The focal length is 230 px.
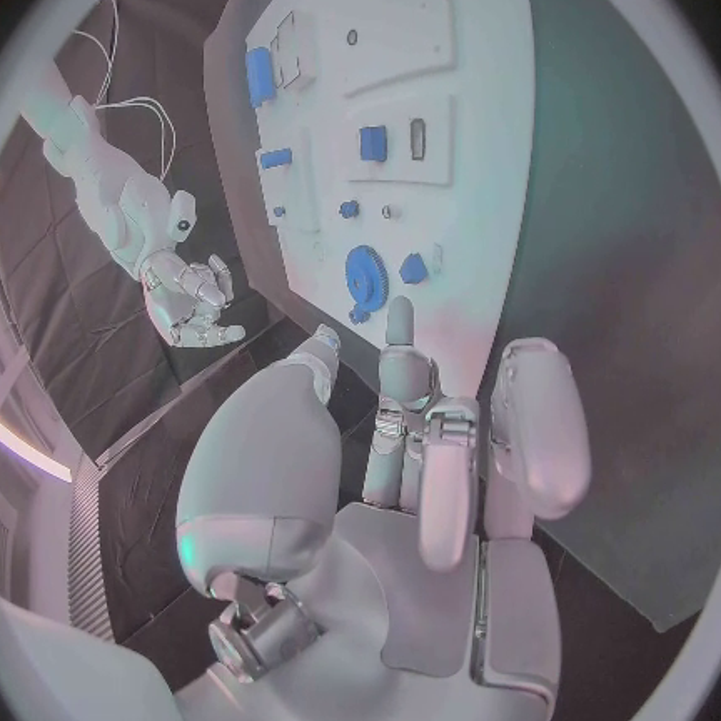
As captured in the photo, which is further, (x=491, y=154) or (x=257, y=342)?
(x=257, y=342)

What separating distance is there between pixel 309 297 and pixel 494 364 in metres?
0.299

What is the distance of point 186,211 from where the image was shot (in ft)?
0.705

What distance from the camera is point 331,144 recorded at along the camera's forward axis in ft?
0.633

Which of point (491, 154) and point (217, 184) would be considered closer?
point (491, 154)

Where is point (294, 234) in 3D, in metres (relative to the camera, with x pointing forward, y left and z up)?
(0.321, 0.101, 0.156)

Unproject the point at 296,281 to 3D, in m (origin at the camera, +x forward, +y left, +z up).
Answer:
(0.385, 0.114, 0.113)

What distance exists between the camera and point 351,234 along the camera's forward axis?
0.233 metres

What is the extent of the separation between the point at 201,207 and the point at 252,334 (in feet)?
2.335

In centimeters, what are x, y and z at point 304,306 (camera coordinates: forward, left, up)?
(41.2, 10.4, 8.2)

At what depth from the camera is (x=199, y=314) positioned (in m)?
0.226

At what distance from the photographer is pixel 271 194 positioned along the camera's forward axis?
11.93 inches

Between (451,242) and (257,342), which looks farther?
(257,342)

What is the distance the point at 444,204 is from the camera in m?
0.146

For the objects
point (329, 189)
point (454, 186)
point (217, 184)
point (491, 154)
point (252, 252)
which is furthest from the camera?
point (217, 184)

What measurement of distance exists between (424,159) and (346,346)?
24.5 cm

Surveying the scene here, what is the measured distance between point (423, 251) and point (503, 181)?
7.9 centimetres

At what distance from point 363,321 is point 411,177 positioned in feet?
0.483

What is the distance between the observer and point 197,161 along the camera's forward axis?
758 mm

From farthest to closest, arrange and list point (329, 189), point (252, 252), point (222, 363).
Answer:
point (222, 363), point (252, 252), point (329, 189)

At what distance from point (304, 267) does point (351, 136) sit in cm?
19.6

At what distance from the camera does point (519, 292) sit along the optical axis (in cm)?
13.7

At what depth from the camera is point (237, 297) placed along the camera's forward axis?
1204 millimetres
